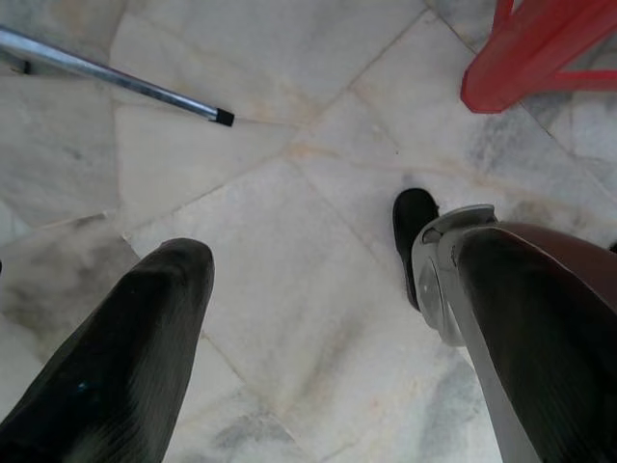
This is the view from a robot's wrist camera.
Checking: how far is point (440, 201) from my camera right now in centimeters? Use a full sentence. Point (440, 201) appears at a camera distance of 61.8 cm.
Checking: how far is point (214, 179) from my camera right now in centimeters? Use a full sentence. Point (214, 179) appears at a camera distance of 65.6 cm.
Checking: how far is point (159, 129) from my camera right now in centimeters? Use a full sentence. Point (159, 129) appears at a camera distance of 66.1 cm.
